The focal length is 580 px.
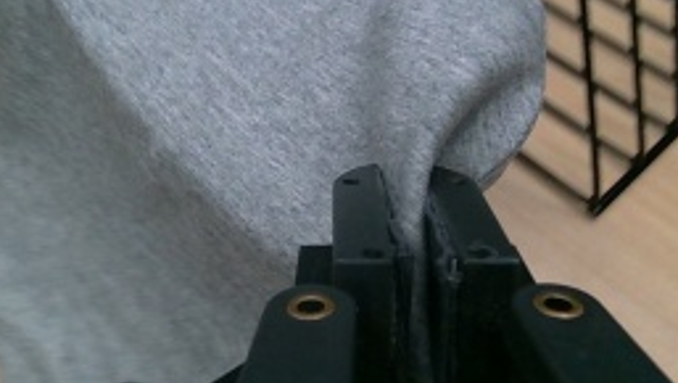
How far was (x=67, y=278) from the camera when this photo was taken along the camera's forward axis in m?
0.205

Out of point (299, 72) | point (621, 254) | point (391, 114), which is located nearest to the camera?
point (391, 114)

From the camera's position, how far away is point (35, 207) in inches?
8.47

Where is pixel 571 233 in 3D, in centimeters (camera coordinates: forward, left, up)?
(22.5, -9.2, -1.7)

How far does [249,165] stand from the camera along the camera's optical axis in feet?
0.448

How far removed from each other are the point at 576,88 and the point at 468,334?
22.8cm

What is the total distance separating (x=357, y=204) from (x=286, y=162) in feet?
0.145

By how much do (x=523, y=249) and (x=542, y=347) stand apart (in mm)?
167

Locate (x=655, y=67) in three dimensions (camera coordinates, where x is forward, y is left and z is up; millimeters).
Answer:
(276, -156, 61)

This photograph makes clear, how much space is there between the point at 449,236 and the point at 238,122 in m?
0.079

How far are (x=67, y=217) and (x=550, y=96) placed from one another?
215 millimetres

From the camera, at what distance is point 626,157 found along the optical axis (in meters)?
0.244

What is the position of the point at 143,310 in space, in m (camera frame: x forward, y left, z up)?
(0.192, 0.064, -0.039)

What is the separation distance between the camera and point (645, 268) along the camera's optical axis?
0.708 ft

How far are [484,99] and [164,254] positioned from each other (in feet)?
0.380

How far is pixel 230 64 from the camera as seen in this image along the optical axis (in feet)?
0.526

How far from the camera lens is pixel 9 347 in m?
0.194

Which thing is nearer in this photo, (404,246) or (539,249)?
(404,246)

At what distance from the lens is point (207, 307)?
17.7 centimetres

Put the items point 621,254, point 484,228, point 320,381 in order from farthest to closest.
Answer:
point 621,254
point 484,228
point 320,381

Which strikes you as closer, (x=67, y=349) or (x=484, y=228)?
(x=484, y=228)

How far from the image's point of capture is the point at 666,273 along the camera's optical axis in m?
0.215

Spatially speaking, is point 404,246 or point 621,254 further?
point 621,254
